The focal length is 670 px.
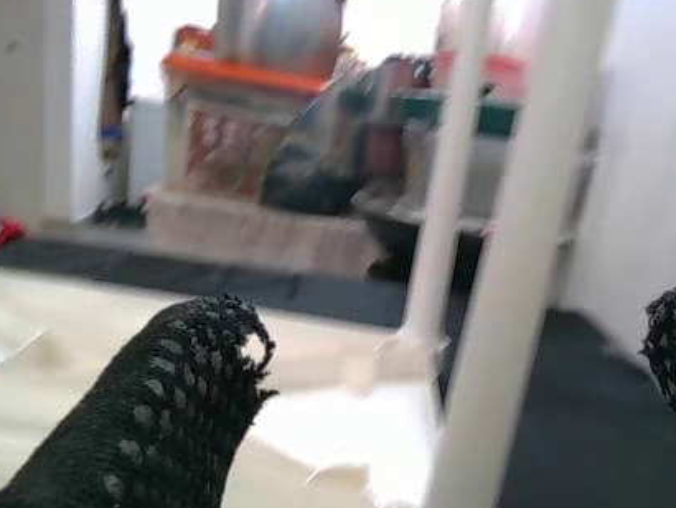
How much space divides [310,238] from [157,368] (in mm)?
1358

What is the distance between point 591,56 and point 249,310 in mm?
226

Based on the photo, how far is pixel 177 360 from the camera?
0.079 metres

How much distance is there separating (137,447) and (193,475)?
1.0cm

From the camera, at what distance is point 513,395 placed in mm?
294

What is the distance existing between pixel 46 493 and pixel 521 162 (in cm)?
25.2

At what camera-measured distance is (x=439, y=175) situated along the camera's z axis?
0.564 metres

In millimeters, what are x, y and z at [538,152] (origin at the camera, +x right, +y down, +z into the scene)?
(84, -42, 276)

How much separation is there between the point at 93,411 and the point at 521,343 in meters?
0.245

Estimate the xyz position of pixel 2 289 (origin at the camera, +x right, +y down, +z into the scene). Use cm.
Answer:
(-31.0, 3.5, 65.6)

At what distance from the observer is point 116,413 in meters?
0.068

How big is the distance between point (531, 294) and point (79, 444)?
0.802 ft

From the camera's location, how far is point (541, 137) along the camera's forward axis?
0.276 meters

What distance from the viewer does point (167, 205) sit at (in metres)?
1.434

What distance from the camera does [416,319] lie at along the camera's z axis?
63.4 centimetres

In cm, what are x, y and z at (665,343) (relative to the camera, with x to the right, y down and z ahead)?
(4.6, 1.3, 9.0)

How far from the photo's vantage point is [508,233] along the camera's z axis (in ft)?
0.928

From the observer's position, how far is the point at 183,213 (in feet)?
4.709
